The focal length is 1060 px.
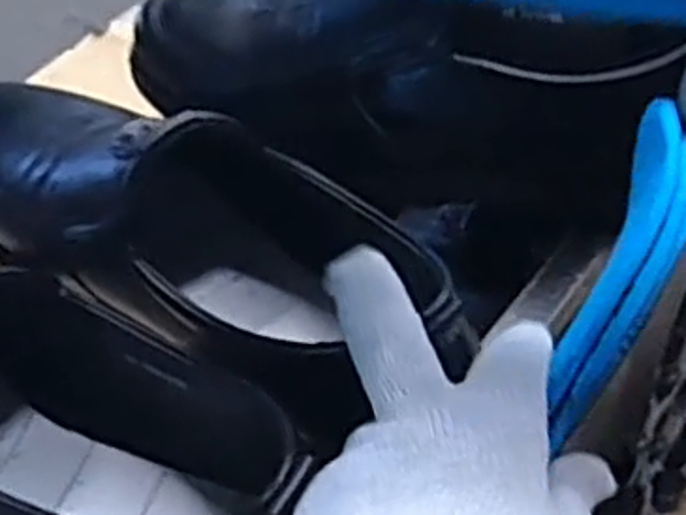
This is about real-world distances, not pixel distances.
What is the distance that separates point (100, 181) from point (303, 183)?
7.8 centimetres

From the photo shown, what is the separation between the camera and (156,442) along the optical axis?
401mm

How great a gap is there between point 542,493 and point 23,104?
330 millimetres

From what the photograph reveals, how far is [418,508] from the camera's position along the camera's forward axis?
268 millimetres

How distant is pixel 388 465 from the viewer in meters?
0.283

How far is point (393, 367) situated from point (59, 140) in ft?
0.738

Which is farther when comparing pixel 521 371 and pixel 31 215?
pixel 31 215

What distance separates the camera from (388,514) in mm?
269

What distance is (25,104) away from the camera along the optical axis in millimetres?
505

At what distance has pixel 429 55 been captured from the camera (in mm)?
467

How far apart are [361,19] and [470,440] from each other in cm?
24.0

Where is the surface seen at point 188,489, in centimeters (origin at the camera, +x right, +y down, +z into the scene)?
(-5.7, 8.6, 39.4)

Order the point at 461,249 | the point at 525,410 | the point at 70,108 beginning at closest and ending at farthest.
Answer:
the point at 525,410 < the point at 70,108 < the point at 461,249

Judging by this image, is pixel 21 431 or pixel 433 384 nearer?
pixel 433 384

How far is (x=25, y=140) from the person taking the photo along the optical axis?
0.485 meters

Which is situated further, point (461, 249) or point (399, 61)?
point (461, 249)

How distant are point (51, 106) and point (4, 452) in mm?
167

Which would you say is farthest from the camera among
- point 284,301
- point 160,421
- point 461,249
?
point 461,249

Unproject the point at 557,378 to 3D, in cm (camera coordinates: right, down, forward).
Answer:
(6.5, 3.7, 31.9)

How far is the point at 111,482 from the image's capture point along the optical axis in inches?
15.71

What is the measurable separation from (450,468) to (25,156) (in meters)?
0.275

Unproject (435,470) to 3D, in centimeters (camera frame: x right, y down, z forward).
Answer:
(2.4, 5.6, 27.7)

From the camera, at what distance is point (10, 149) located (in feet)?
1.573
